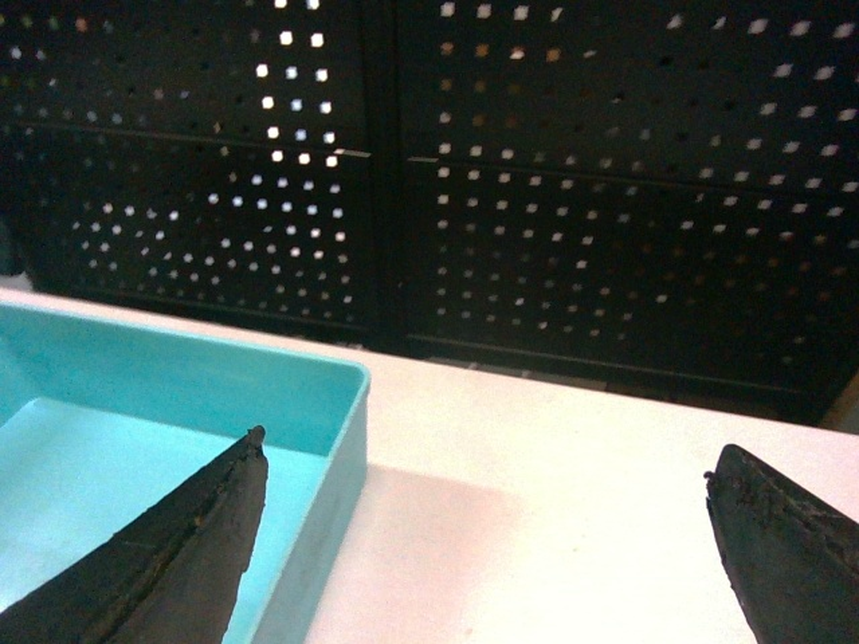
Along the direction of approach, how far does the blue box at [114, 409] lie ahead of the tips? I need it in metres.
Roughly 0.270 metres ahead of the tips.
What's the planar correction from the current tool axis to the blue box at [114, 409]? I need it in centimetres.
It's 28.2 centimetres to the left and 20.7 centimetres down.
